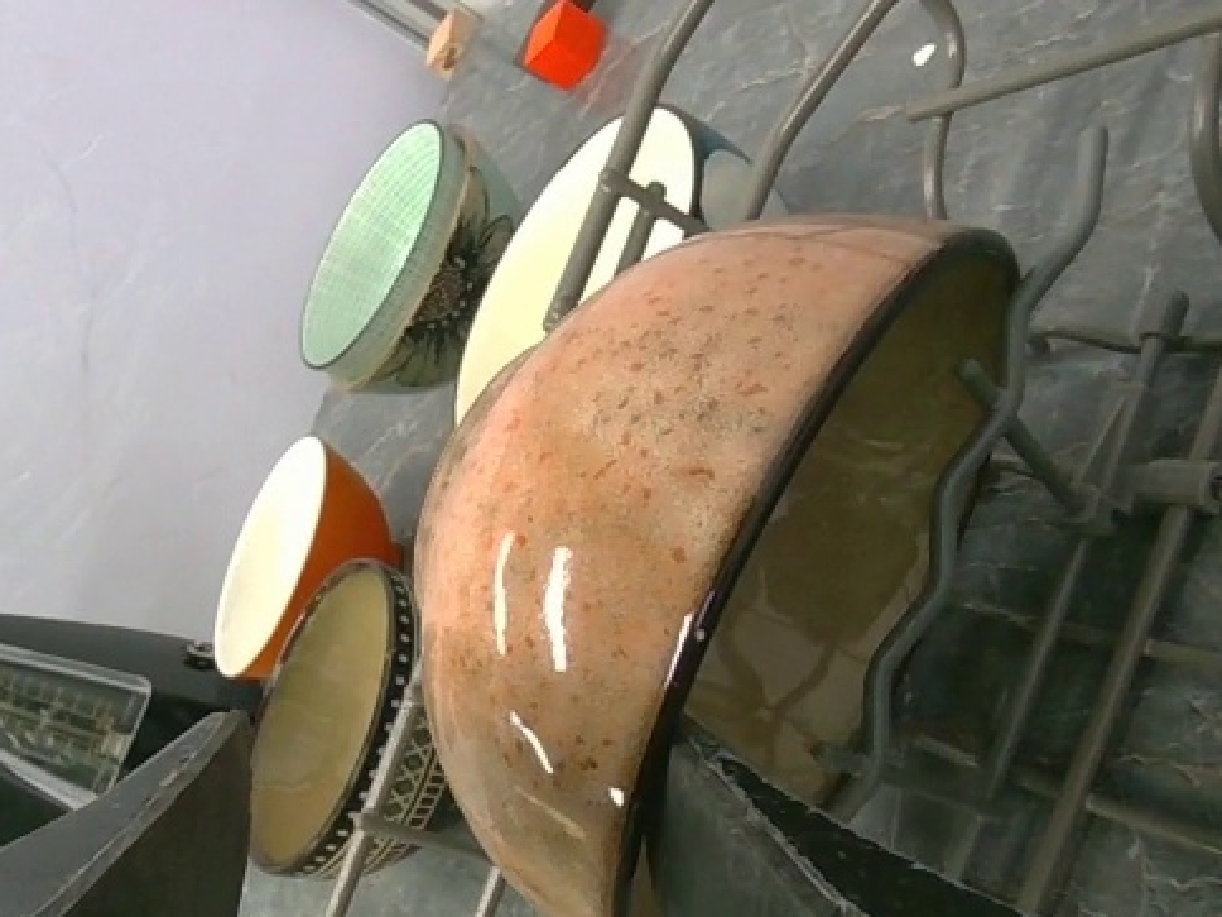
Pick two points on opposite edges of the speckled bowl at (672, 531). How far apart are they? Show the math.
Actual size ≈ 10.1 cm
Opposite edges: (517, 889), (818, 218)
Size in the image = √((818 - 517)² + (889 - 218)²) = 735 px
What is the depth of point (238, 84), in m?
0.731
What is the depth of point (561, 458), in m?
0.142
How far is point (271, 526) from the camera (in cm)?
51.5
